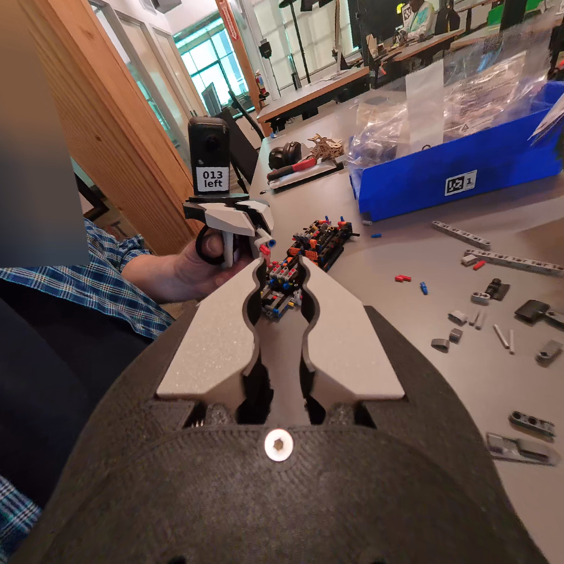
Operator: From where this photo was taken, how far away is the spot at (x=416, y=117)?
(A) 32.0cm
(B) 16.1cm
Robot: (A)
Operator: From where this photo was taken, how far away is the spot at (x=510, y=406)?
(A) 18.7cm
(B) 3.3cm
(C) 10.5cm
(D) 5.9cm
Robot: (A)
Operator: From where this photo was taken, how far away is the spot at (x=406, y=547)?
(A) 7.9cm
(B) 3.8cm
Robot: (B)
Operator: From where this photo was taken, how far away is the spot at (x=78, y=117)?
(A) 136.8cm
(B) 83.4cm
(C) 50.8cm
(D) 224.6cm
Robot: (C)
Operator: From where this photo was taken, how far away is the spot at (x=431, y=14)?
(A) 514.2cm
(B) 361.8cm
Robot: (B)
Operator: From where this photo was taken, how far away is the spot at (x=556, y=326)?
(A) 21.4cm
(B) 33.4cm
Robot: (A)
